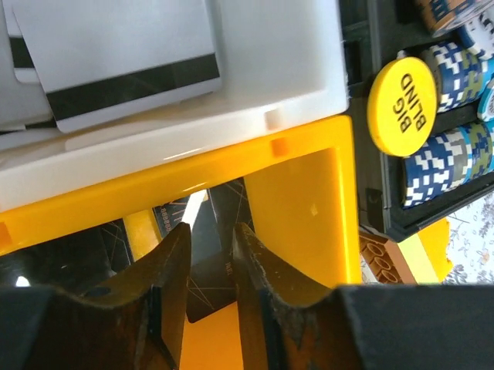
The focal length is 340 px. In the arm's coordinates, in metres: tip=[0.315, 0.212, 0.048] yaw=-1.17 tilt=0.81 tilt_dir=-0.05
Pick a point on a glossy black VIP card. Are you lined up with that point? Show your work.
Glossy black VIP card: pixel (69, 262)
Spot straight below the gripper: (182, 211)
Offset right in the image ≈ -0.059 m
Offset up in the image ≈ -0.019 m
Image right, in the arm's axes = (cos(yaw), sin(yaw)) = (cos(-1.17), sin(-1.17)) = (0.390, -0.921)
Image up, in the arm's axes = (-sin(yaw), cos(yaw)) = (0.921, 0.390)
Move = offset right * image right + offset up * image up = -0.059 * (0.390, -0.921) + (-0.019) * (0.921, 0.390) = (-0.041, 0.047) m
Goal = tip + move = (0.315, 0.212) + (-0.041, 0.047) = (0.274, 0.259) m
Distance to move = sqrt((-0.041)^2 + 0.047^2) = 0.062 m
Lined up (within 0.02 m)? 0.062 >= 0.02, so no
